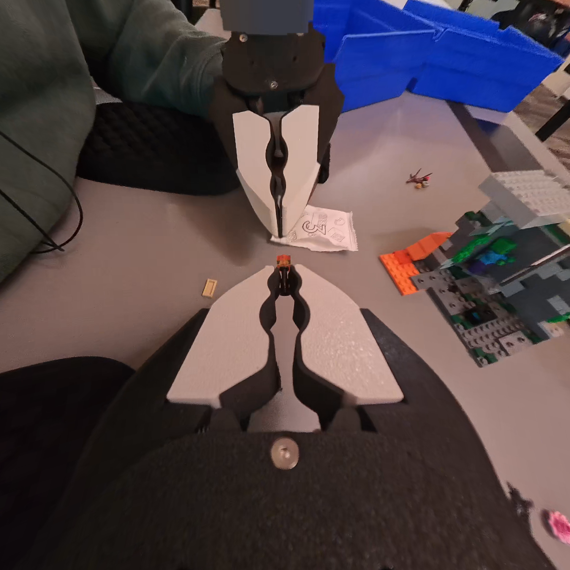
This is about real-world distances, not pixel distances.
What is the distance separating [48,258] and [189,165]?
14.7 centimetres

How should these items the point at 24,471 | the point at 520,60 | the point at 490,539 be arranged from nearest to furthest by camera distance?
the point at 490,539 → the point at 24,471 → the point at 520,60

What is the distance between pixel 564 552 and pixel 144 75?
543 millimetres

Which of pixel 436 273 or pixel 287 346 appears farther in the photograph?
pixel 436 273

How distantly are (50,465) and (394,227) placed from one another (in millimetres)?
336

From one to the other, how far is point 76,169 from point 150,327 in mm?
165

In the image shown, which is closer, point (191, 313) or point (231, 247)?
point (191, 313)

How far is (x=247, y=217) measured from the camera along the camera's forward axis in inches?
9.86

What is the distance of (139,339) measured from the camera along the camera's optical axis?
0.561 ft

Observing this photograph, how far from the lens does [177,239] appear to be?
22.0 centimetres

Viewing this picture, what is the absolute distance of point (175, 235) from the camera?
0.728 ft

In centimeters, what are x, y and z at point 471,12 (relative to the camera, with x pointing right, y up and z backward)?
(235.7, 344.1, -302.1)

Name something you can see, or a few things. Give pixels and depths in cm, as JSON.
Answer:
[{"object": "tan tile", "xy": [210, 287], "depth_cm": 20.0}]

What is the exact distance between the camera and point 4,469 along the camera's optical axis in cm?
11.3

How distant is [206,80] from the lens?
24.8 centimetres

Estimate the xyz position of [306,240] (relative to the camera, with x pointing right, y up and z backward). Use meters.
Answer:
(0.022, 0.044, -0.240)

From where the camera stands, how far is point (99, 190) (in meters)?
0.232

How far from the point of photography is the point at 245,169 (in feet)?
0.557
